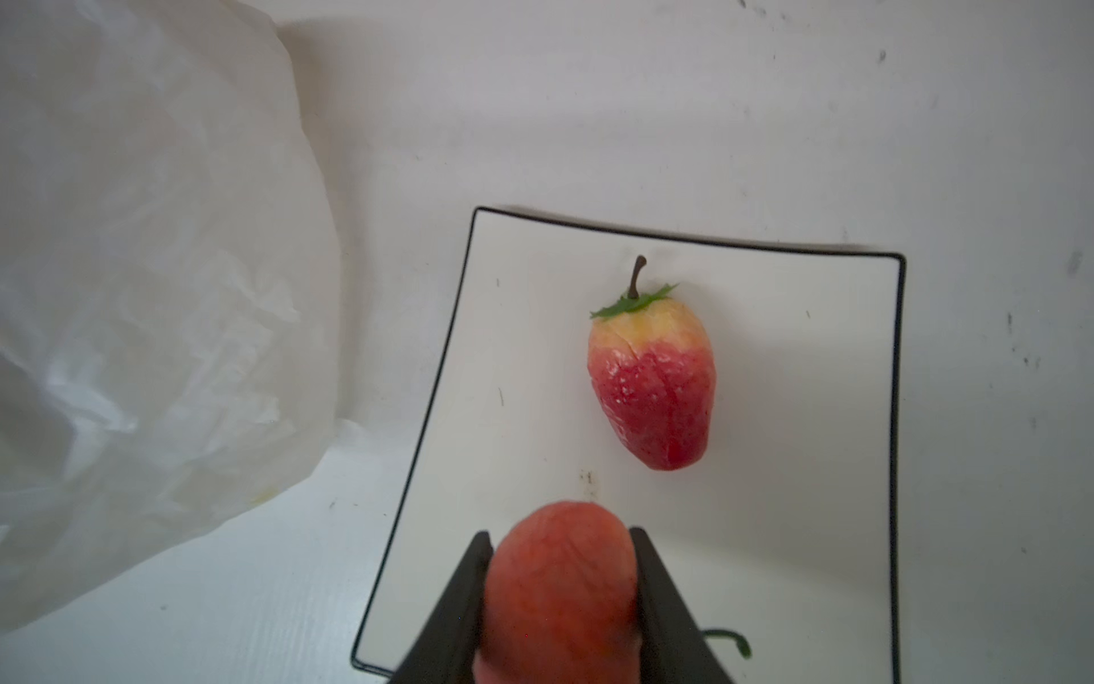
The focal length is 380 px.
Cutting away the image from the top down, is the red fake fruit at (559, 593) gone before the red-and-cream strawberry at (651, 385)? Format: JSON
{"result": "no"}
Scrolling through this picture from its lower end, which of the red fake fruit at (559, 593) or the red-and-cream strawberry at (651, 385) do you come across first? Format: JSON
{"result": "the red fake fruit"}
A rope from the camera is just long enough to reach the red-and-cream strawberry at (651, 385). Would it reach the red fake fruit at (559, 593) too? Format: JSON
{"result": "yes"}
